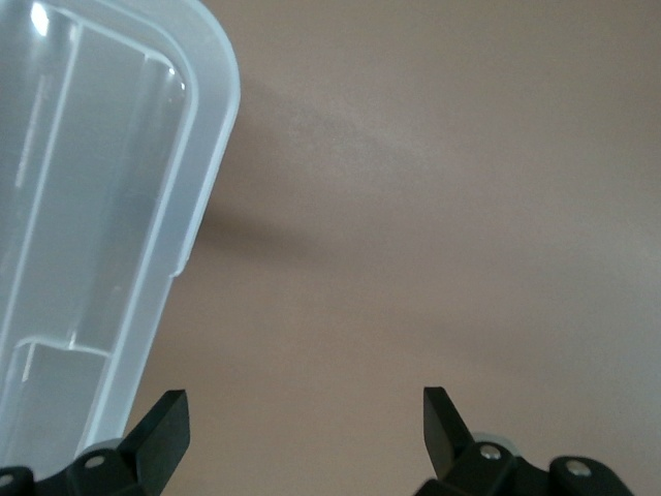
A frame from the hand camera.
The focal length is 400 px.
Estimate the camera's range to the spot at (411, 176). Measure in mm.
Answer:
I'd say 355 mm.
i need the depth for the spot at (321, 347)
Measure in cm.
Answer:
Estimated at 39 cm.
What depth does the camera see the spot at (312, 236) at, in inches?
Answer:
Its depth is about 14 in.
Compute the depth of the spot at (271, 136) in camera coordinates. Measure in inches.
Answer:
It's about 13 in away.
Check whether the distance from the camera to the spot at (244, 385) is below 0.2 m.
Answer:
No.
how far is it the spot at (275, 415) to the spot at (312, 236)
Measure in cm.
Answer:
roughly 19 cm
